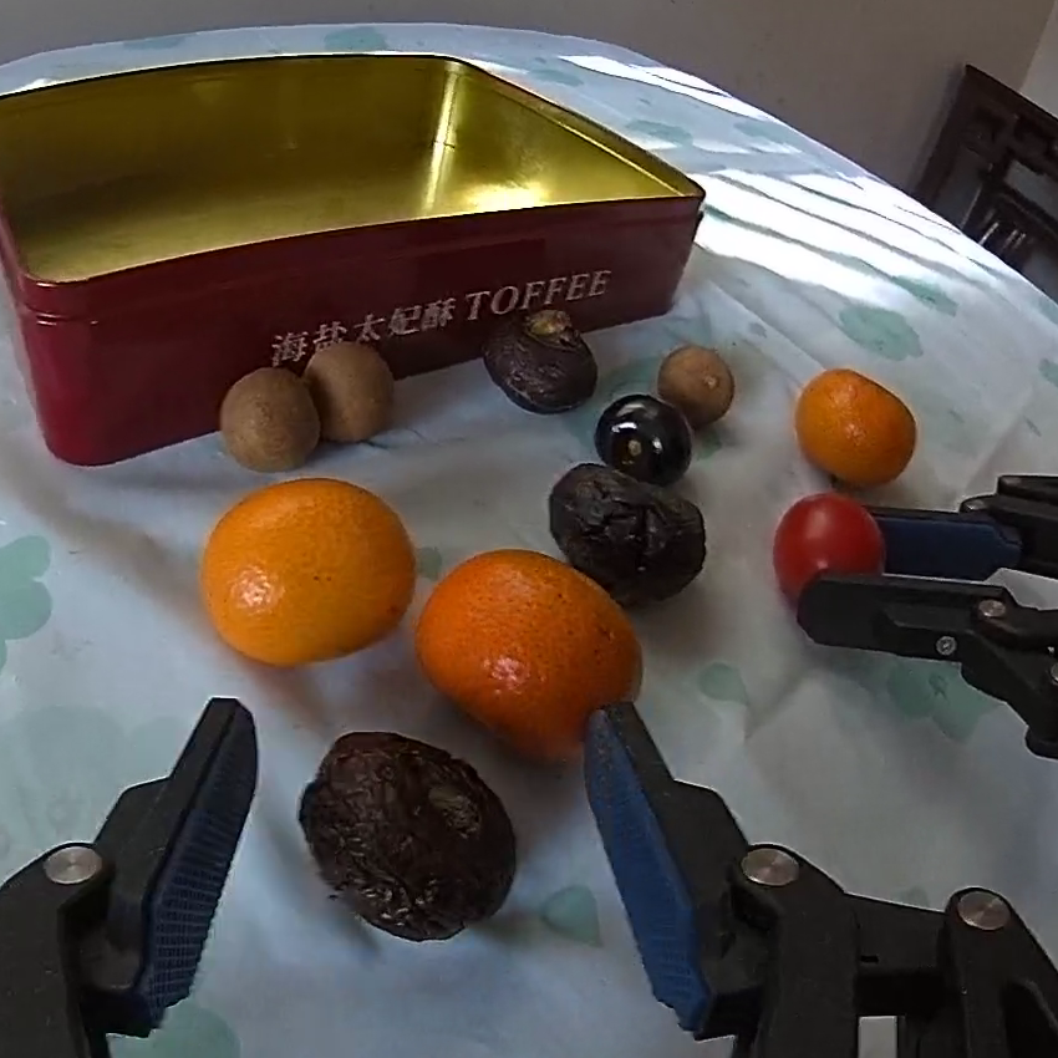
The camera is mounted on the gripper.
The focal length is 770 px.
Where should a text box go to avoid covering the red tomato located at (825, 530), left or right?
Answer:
Left.
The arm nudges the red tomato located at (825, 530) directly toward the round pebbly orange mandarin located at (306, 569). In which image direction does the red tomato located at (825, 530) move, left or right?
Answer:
Left.
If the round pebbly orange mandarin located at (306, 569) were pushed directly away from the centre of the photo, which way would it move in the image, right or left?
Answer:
Left.
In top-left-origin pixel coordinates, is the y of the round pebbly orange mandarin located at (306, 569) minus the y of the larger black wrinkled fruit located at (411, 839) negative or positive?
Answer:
Negative.
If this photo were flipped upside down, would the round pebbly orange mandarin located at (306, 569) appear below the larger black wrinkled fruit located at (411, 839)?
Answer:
Yes.
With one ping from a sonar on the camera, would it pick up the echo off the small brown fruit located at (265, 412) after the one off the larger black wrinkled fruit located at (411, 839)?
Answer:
Yes.
